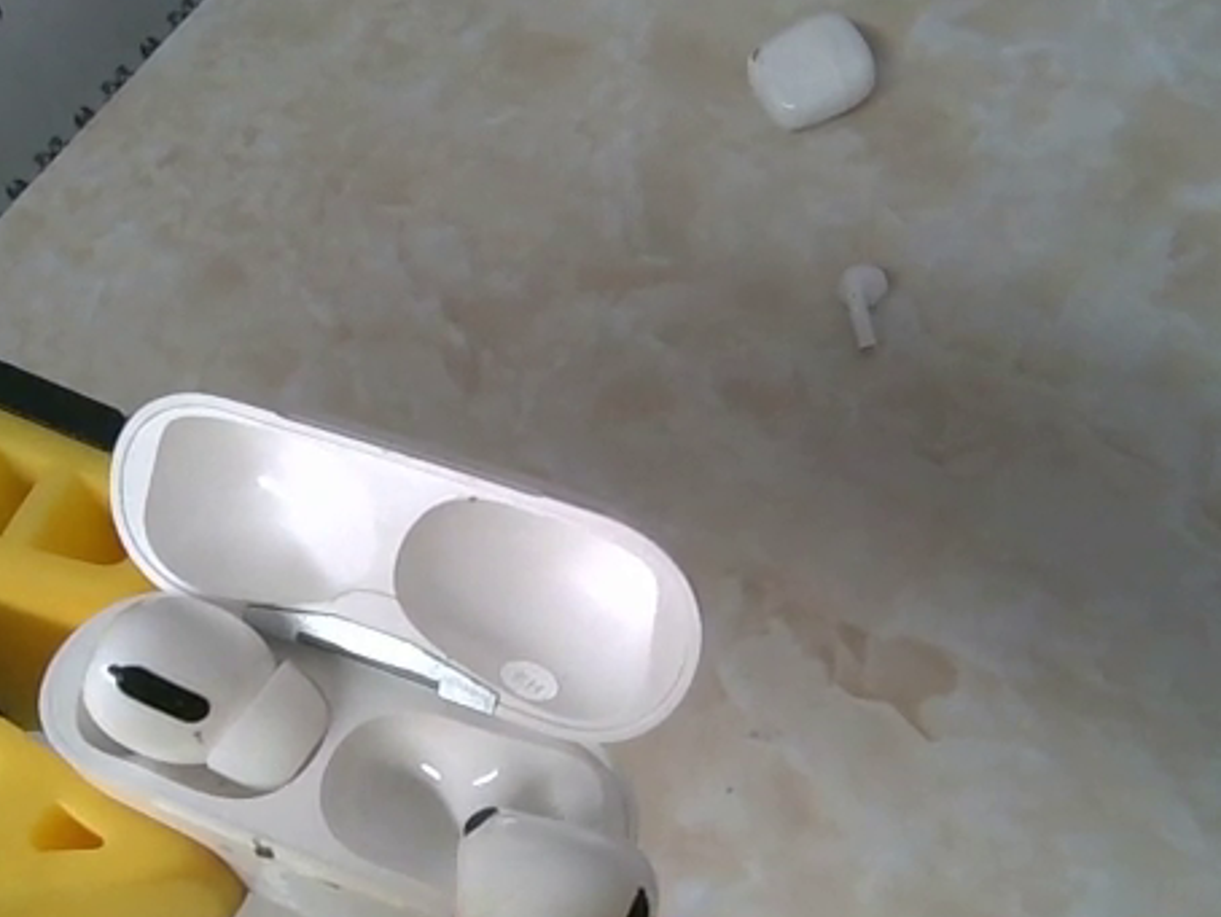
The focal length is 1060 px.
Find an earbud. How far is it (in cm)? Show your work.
Position in the image: (186, 684)
Edge pixels: (99, 641), (313, 748)
Size in pixels = sqrt((313 - 99)**2 + (748 - 641)**2) = 239 px
True size ~ 2.1 cm
Depth = focal length * true size / size in pixels = 1060 * 2.1 / 239 = 9.3 cm
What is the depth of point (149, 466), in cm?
10.3
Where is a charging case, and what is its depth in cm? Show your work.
Position in the image: (485, 630)
Edge pixels: (298, 907), (435, 462)
Size in pixels = sqrt((435 - 298)**2 + (907 - 462)**2) = 466 px
True size ~ 4.5 cm
Depth = focal length * true size / size in pixels = 1060 * 4.5 / 466 = 10.2 cm
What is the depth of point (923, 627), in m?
0.34
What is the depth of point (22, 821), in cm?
9.9
